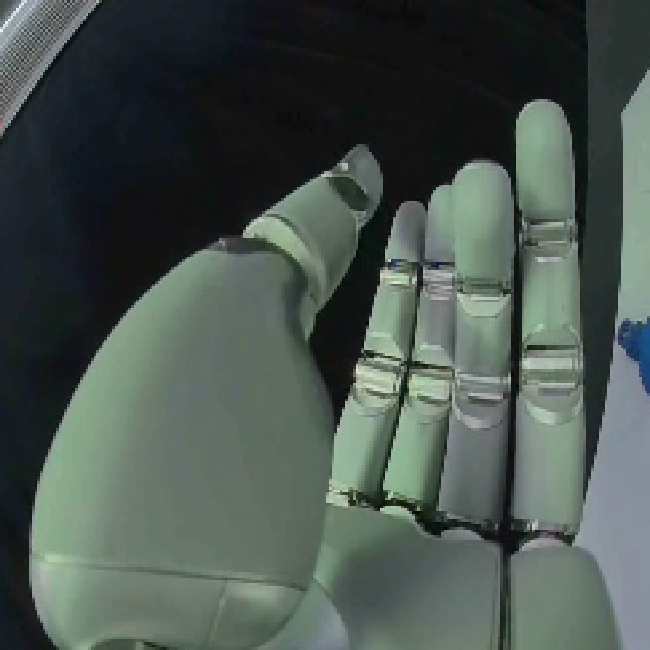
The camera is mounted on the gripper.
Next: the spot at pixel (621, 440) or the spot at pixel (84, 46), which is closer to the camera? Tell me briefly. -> The spot at pixel (621, 440) is closest.
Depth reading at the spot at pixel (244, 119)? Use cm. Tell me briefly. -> The spot at pixel (244, 119) sits about 70 cm away.
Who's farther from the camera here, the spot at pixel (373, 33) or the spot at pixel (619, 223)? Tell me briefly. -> Probably the spot at pixel (373, 33).
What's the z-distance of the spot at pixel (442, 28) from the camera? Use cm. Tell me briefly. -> Estimated at 69 cm.
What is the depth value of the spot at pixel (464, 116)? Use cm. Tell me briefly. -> I'd estimate 63 cm.
